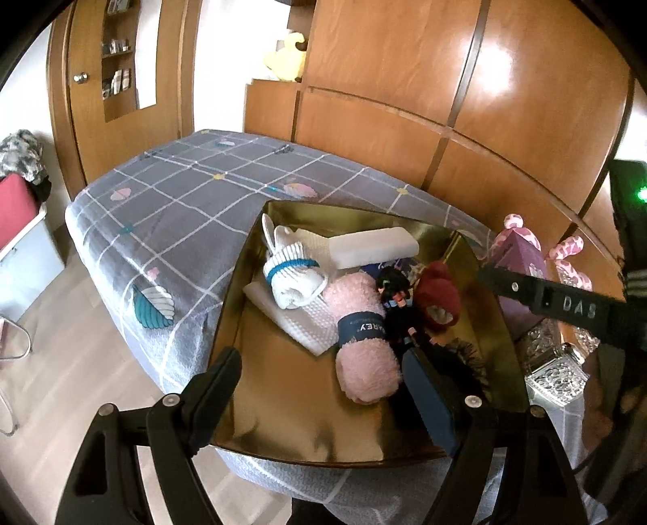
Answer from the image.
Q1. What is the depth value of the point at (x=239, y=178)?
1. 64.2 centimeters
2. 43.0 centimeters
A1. 2.

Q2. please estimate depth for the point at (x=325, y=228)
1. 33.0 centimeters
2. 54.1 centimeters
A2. 1.

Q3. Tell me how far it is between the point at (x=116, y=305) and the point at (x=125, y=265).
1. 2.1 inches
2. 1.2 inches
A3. 1.

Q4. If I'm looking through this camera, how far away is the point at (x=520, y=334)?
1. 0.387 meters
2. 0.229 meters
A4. 2.

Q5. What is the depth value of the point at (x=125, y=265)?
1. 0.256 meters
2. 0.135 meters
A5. 1.

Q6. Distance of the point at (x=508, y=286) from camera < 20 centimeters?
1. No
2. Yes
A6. 2.

